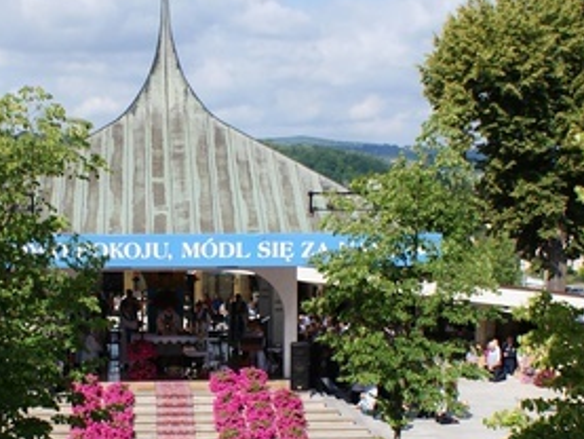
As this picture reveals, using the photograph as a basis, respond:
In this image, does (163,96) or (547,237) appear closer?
(163,96)

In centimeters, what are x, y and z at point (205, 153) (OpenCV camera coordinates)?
(-226, -172, 3229)

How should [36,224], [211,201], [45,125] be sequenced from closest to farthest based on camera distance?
[36,224], [45,125], [211,201]

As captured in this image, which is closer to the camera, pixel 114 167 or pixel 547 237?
pixel 114 167

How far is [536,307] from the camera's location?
32.7 ft

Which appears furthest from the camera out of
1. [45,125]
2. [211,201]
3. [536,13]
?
[536,13]

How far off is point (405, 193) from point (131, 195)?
10.7m

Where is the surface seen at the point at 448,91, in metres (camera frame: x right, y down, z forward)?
(5.37, -4.39, 44.20)

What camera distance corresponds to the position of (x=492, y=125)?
144ft

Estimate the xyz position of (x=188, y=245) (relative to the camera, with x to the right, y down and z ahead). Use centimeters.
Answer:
(-233, 59, 2782)

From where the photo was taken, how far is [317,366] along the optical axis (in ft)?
101

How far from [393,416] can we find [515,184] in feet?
78.0

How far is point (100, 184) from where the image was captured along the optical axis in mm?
30772

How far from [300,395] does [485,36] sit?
1846 cm

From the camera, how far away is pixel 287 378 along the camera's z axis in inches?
1207

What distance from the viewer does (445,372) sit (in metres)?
21.6

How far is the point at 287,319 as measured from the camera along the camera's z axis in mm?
30850

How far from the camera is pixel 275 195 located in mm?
31190

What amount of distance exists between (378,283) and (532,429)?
1212 centimetres

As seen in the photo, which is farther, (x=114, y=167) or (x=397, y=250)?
(x=114, y=167)

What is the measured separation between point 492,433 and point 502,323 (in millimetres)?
11209

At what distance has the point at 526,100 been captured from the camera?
43.5 m

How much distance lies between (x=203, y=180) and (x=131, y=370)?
5.13 meters
